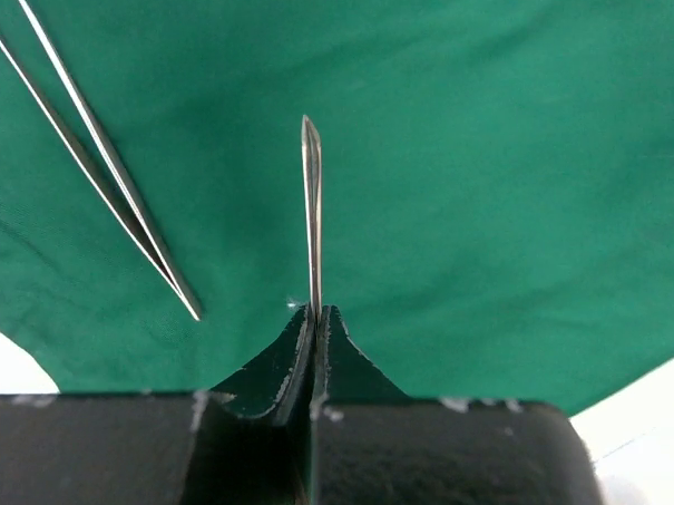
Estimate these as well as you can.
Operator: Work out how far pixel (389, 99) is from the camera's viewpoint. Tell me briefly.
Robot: Close to 171 millimeters.
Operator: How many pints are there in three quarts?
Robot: Six pints
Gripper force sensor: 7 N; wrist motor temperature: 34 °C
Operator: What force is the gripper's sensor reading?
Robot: The gripper's force sensor reads 7 N.
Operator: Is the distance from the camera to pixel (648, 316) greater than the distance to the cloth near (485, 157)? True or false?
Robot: true
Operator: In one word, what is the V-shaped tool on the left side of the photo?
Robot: Tweezers
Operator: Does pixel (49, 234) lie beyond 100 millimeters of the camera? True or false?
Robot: true
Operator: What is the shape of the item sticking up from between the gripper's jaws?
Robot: It is long and thin, narrowing to a point at the top.
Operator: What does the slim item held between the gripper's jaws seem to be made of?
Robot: Shiny metal
